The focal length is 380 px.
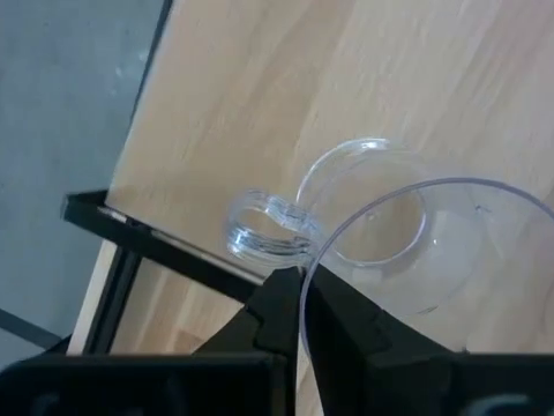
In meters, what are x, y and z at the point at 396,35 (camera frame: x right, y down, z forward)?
(0.053, -0.076, 0.167)

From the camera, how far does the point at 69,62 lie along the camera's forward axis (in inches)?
42.23

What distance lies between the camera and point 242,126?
0.18 meters

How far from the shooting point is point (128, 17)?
104.2 cm

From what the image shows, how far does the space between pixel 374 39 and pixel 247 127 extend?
69mm

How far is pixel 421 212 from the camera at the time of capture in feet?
0.59

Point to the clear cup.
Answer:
[436, 254]

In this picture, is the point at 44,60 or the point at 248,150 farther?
the point at 44,60

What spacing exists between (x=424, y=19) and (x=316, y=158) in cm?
7.6

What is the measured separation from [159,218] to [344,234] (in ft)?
0.30

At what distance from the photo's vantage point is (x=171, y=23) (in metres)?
0.18

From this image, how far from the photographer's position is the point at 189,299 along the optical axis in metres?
0.35

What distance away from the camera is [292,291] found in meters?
0.08

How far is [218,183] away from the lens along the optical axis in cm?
18.2

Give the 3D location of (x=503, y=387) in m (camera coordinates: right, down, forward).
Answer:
(0.022, 0.017, 0.036)

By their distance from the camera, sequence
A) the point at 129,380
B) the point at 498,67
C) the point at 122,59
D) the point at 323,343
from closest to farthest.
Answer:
the point at 129,380, the point at 323,343, the point at 498,67, the point at 122,59

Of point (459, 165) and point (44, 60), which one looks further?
point (44, 60)

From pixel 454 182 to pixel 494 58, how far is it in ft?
0.18
